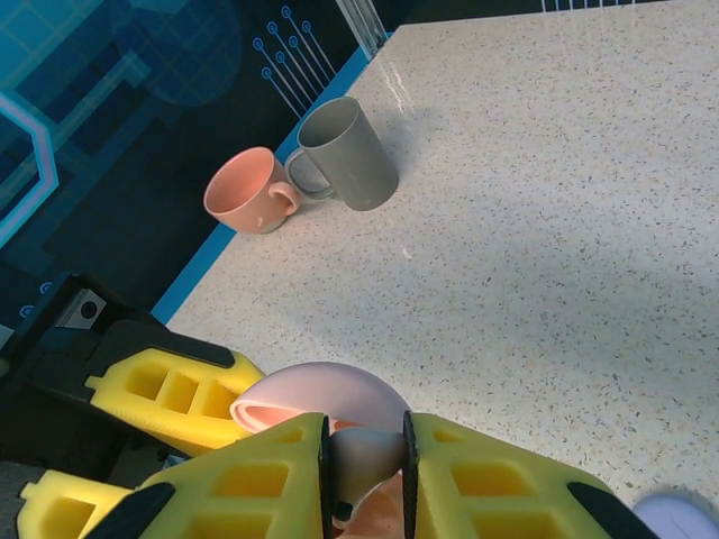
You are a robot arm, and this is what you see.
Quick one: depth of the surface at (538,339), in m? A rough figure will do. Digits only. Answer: 0.37
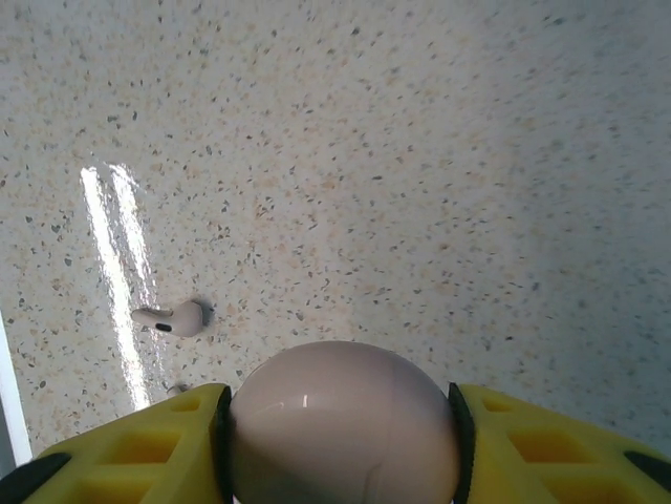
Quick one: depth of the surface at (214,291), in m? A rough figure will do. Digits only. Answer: 0.20
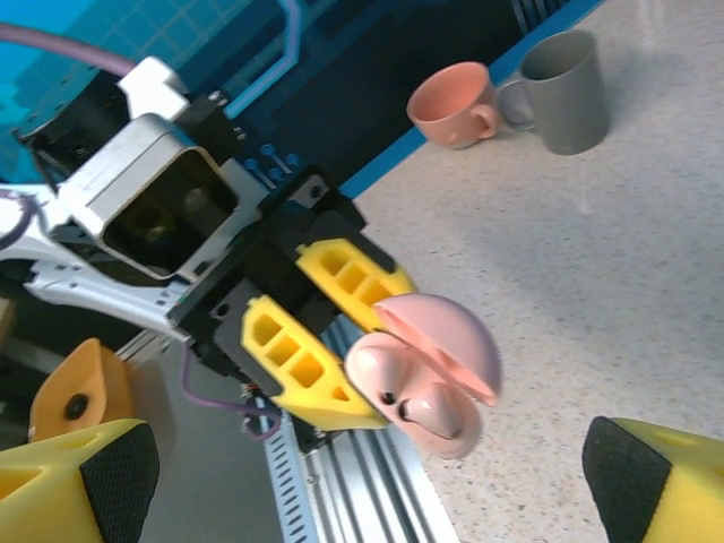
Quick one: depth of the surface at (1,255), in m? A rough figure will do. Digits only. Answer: 0.37
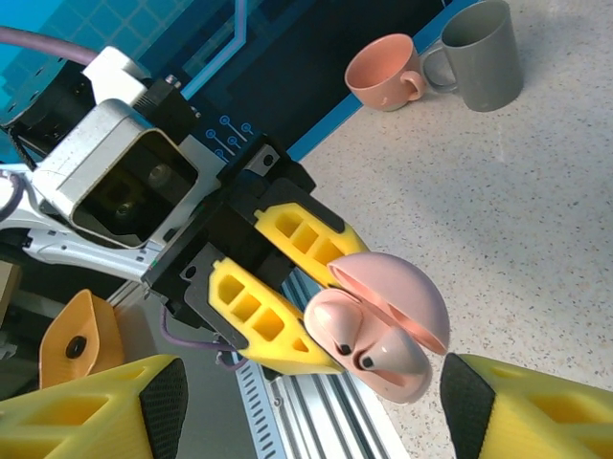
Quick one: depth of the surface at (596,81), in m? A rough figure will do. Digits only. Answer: 0.45
